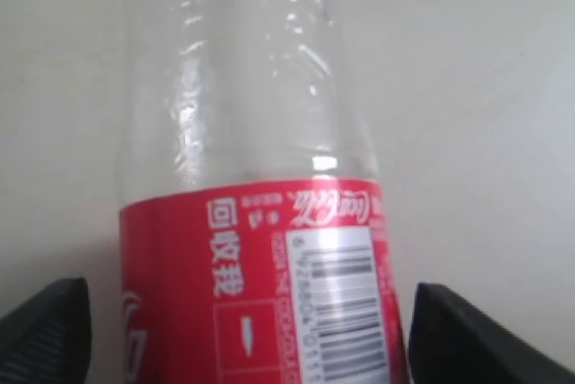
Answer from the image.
- Tell me the sideways distance I'd have to cover to line up with the red label at (255, 311). [millimeters] Number only. Positive means right.
= -1
- vertical distance from gripper axis to the red label at (255, 311) (tool frame)? [millimeters] Number only. Positive means down.
= -17
